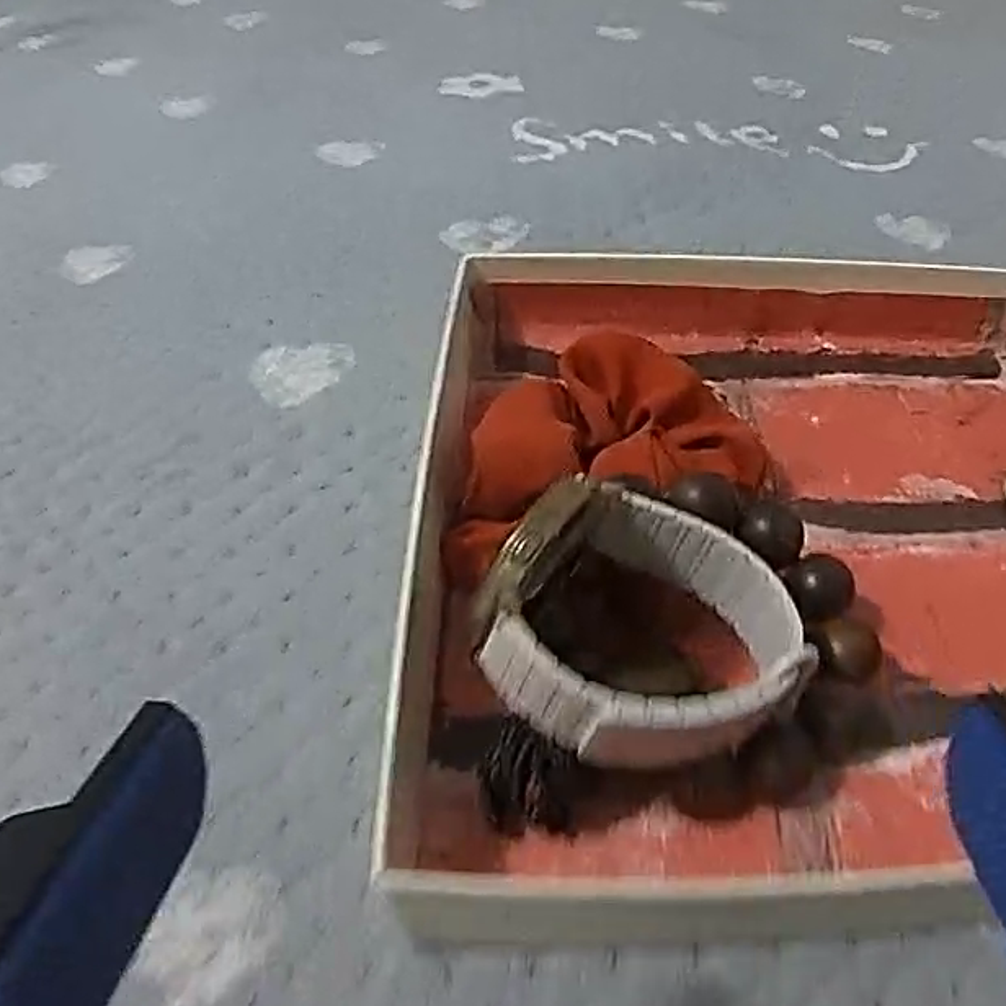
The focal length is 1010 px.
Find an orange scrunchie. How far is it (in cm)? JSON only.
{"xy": [629, 407], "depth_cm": 30.4}
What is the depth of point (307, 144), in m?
0.540
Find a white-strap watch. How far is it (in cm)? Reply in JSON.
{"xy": [629, 730], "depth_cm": 19.6}
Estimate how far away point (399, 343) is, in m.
0.378
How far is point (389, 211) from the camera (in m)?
0.468
